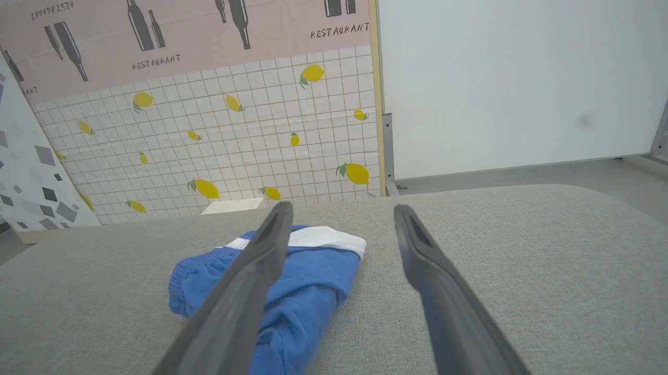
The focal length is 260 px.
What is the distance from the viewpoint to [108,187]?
101.1cm

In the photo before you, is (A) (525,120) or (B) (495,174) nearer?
(A) (525,120)

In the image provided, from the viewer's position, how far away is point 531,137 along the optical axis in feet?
3.320

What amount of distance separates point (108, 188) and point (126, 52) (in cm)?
55.5

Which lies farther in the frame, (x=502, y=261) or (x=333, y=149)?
(x=333, y=149)

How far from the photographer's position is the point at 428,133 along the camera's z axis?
1.025 m

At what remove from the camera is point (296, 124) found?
33.99 inches

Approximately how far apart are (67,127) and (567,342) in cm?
140.0

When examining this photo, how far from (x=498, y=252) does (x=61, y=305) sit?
50.7 cm

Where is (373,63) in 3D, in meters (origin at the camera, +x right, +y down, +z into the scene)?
(0.115, -0.368, 0.770)

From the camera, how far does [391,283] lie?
0.257 m

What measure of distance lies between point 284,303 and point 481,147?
1.082m

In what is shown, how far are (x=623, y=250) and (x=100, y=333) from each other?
546 mm

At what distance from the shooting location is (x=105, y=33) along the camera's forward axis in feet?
2.485

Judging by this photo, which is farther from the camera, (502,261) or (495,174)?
(495,174)

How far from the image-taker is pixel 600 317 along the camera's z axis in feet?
0.653

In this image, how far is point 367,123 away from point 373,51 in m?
0.213

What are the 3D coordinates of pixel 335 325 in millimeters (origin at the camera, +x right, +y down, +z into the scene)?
(0, 122, 225)

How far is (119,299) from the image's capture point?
28.7 cm

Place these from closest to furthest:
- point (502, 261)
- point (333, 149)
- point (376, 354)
1. point (376, 354)
2. point (502, 261)
3. point (333, 149)

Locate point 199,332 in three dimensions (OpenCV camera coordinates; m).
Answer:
(-0.031, 0.033, 0.058)

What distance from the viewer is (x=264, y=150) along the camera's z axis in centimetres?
90.8

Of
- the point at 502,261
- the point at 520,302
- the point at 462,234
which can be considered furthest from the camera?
the point at 462,234
